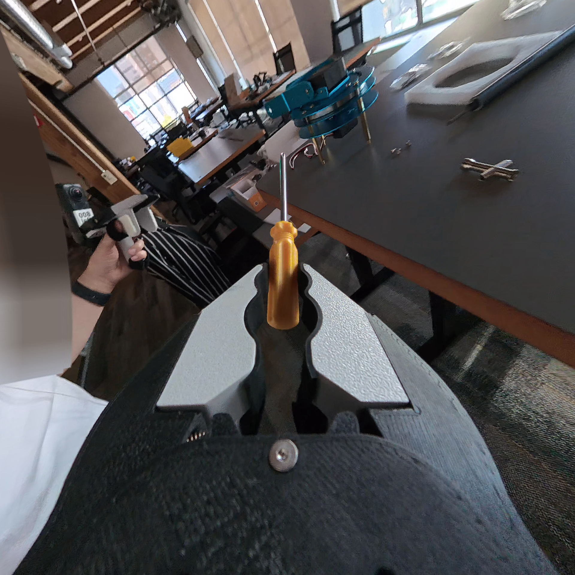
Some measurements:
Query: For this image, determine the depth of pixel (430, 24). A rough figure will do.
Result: I'd estimate 3.12 metres.
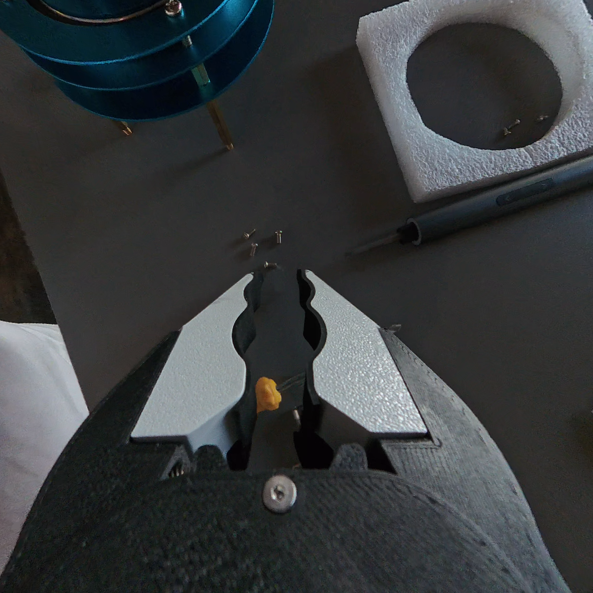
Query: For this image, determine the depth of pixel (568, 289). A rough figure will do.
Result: I'd estimate 0.15 metres.
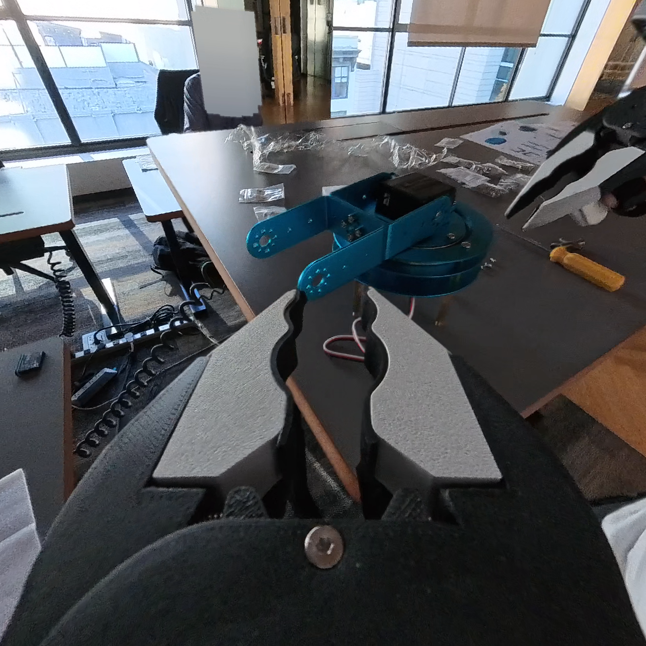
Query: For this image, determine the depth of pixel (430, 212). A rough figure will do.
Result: I'd estimate 0.21 metres.
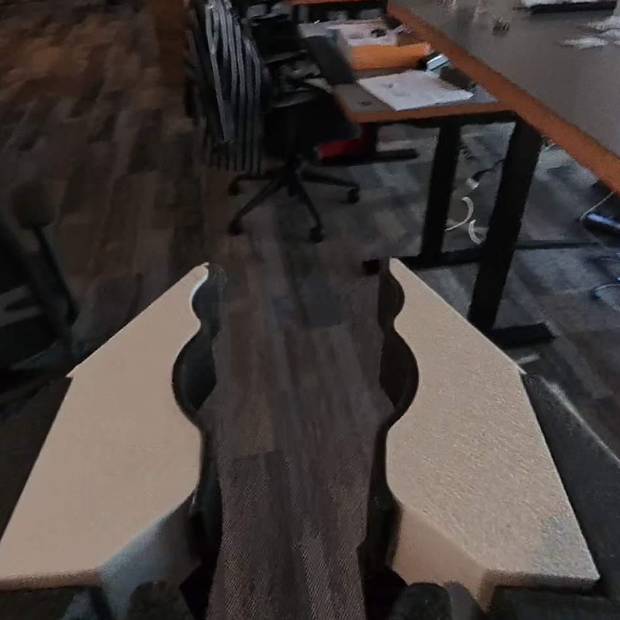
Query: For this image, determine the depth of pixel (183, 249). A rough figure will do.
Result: I'd estimate 2.39 metres.
